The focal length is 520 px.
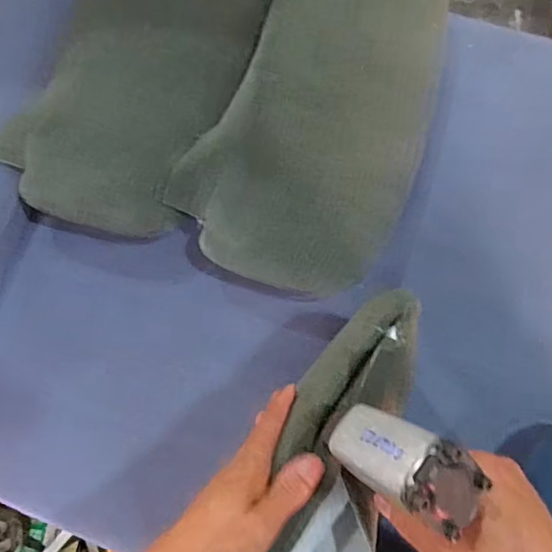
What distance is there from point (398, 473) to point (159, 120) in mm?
481

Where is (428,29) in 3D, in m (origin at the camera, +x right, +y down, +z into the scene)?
(0.186, -0.299, 0.633)

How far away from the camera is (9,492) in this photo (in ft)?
1.86

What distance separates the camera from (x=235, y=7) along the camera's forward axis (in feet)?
2.04

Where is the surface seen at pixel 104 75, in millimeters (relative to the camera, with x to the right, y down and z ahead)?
(-193, -225, 593)

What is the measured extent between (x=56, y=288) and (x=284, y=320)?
26.5 centimetres

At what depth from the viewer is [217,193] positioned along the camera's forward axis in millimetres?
555

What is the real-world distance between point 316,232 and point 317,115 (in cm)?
13.3

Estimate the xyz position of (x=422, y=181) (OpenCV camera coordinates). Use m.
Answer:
(0.176, -0.113, 0.619)

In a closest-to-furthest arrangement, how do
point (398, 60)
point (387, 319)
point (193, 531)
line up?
point (193, 531), point (387, 319), point (398, 60)

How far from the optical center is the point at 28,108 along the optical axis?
578mm

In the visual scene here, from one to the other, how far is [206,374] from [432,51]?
474 mm

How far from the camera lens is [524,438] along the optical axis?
54.0 cm

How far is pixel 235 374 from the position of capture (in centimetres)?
59.7

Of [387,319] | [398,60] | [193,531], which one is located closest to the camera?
[193,531]

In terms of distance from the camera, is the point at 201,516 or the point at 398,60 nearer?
the point at 201,516

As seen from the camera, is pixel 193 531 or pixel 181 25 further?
pixel 181 25

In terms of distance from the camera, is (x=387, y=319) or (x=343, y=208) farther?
(x=343, y=208)

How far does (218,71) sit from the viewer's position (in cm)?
61.4

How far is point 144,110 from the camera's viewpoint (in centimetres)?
60.3

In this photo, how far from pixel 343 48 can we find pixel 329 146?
0.13m

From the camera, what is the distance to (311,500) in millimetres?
352

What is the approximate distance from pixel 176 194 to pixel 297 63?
20.9 centimetres
